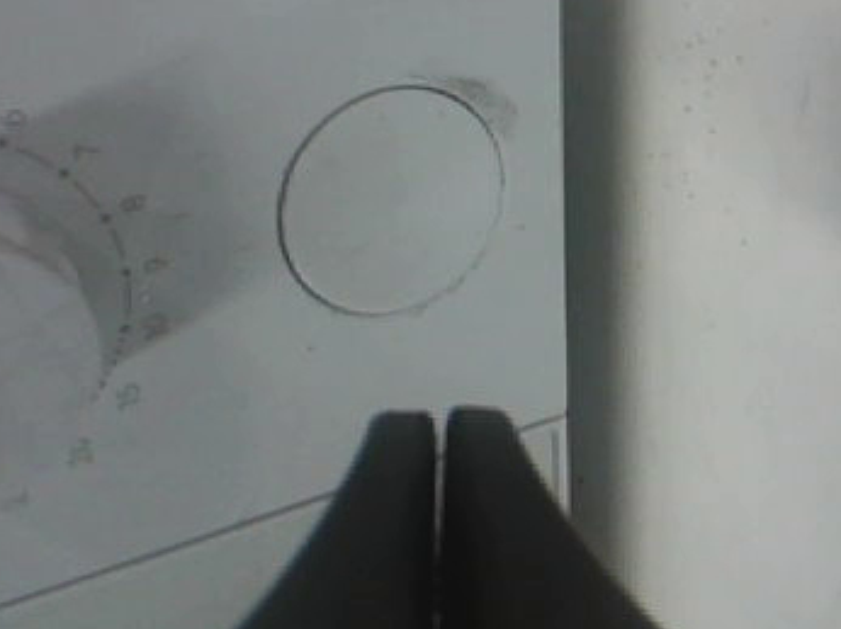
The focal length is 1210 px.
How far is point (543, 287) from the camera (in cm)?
19.3
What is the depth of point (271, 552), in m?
0.189
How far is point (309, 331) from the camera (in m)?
0.177
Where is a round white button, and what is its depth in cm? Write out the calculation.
Location: (392, 202)
Edges: (304, 289), (479, 114)
Size in pixels = √((479 − 304)² + (289 − 114)²) = 247 px
Actual size ≈ 3.6 cm
Depth = focal length × actual size ÷ size in pixels = 1210 × 3.6 ÷ 247 = 17.6 cm
